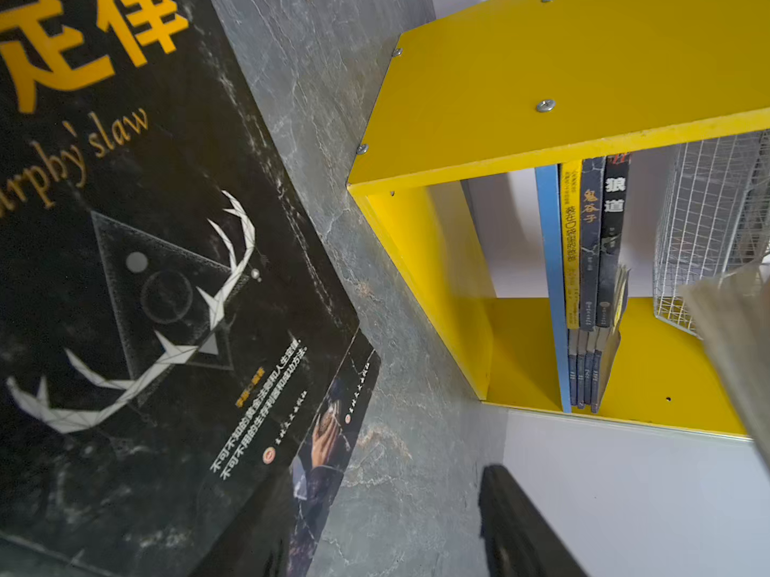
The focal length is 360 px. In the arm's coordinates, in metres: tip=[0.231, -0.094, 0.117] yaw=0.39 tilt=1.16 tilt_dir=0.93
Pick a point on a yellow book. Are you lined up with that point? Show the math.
Yellow book: at (572, 167)
Where the gripper would land if it went straight down: (183, 441)
Error right in the picture ≈ 0.159 m
Error up in the picture ≈ 0.118 m
Picture right, in the arm's axes = (cos(yaw), sin(yaw)) = (cos(0.39), sin(0.39)) = (0.925, 0.380)
Picture up, in the arm's axes = (-sin(yaw), cos(yaw)) = (-0.380, 0.925)
Move = error right × picture right + error up × picture up = 0.159 × (0.925, 0.380) + 0.118 × (-0.380, 0.925) = (0.102, 0.170) m
Target = tip + move = (0.231, -0.094) + (0.102, 0.170) = (0.333, 0.076) m
Length of the move = √(0.102² + 0.170²) = 0.198 m
Lined up (within 0.02 m)? 0.198 ≥ 0.02, so no
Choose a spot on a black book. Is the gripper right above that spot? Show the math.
Black book: at (604, 317)
Where the gripper would land if it went straight down: (183, 441)
Error right in the picture ≈ 0.318 m
Error up in the picture ≈ 0.026 m
Picture right, in the arm's axes = (cos(yaw), sin(yaw)) = (cos(0.39), sin(0.39)) = (0.925, 0.380)
Picture up, in the arm's axes = (-sin(yaw), cos(yaw)) = (-0.380, 0.925)
Move = error right × picture right + error up × picture up = 0.318 × (0.925, 0.380) + 0.026 × (-0.380, 0.925) = (0.284, 0.145) m
Target = tip + move = (0.231, -0.094) + (0.284, 0.145) = (0.515, 0.051) m
Length of the move = √(0.284² + 0.145²) = 0.319 m
Lined up (within 0.02 m)? 0.319 ≥ 0.02, so no
